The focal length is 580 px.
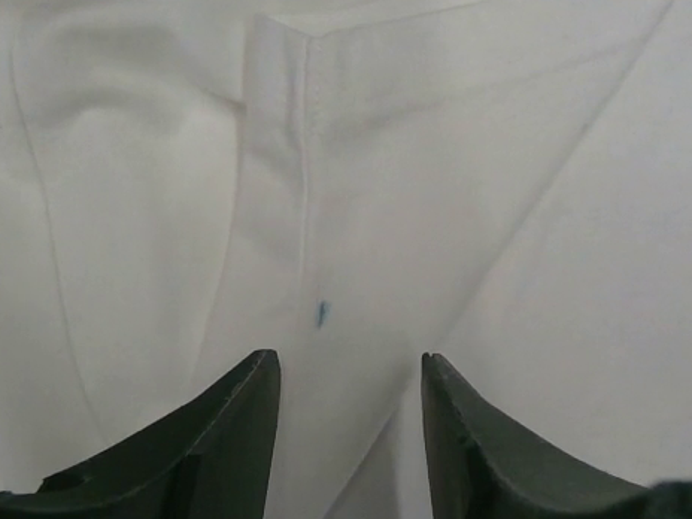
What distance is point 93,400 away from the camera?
168 mm

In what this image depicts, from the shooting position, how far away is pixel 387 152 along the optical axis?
0.605 ft

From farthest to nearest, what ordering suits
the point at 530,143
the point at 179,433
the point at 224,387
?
the point at 530,143 > the point at 224,387 > the point at 179,433

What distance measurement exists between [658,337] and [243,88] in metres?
0.15

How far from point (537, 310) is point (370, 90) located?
0.288 ft

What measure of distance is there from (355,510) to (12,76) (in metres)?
0.17

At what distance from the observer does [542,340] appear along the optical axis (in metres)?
0.18

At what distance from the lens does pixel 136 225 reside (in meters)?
0.18

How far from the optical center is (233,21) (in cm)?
18.8

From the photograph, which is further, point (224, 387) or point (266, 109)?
point (266, 109)

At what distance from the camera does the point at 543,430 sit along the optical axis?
174 millimetres

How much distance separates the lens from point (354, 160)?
0.18m

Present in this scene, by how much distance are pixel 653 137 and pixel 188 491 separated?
184 millimetres

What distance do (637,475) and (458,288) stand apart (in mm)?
81

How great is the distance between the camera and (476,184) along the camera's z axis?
18.5cm

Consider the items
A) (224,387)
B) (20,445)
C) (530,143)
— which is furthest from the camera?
(530,143)

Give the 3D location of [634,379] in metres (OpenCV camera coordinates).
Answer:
(0.092, 0.038, 0.178)

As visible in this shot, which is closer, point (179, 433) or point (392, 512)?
point (179, 433)

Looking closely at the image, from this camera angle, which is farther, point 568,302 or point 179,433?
point 568,302

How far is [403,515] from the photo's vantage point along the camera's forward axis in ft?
0.55

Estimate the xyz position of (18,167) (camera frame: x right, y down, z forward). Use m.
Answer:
(-0.097, -0.027, 0.177)

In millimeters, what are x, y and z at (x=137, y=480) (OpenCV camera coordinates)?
(-26, 28, 73)

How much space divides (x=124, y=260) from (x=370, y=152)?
0.08 m
